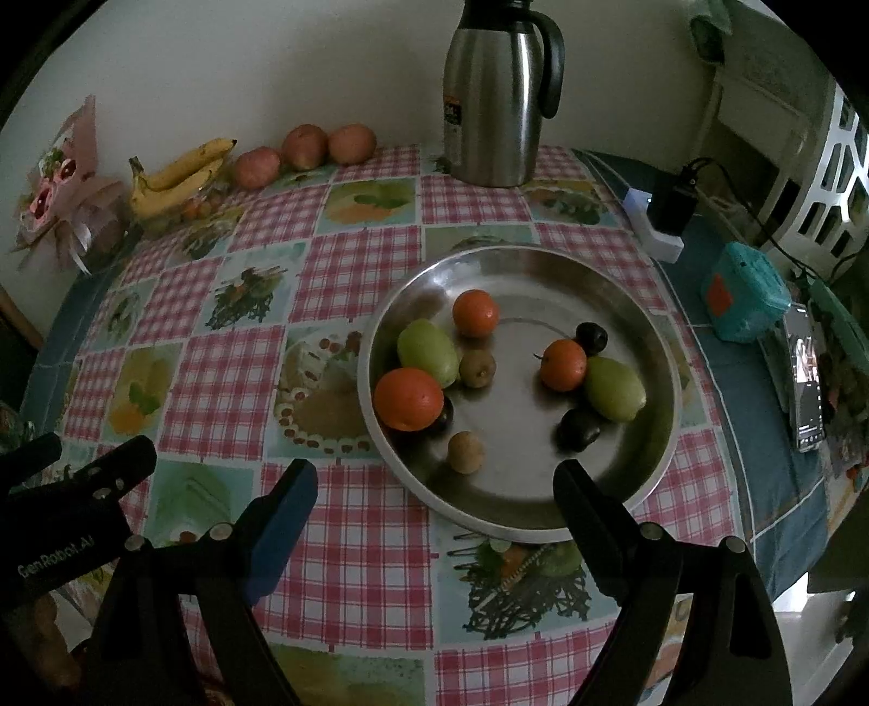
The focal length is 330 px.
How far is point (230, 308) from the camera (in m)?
0.297
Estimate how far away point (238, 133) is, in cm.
38.5
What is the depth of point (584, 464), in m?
0.209
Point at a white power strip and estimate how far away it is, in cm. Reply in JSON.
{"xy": [662, 246], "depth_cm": 29.6}
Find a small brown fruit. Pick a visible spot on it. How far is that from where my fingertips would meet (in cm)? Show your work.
Where the fingertips would meet: at (435, 465), depth: about 12.9 cm
Small brown fruit: at (478, 366), depth: about 22.6 cm
Forward = object depth - fingertip depth = 22.6 - 12.9 = 9.7 cm
Right of the fingertips: about 3.0 cm
Down from the fingertips: about -4.1 cm
Distance = sqrt(forward^2 + right^2 + down^2) = sqrt(9.7^2 + 3.0^2 + (-4.1)^2) = 10.9 cm
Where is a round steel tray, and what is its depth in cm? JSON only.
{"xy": [544, 290], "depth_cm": 27.9}
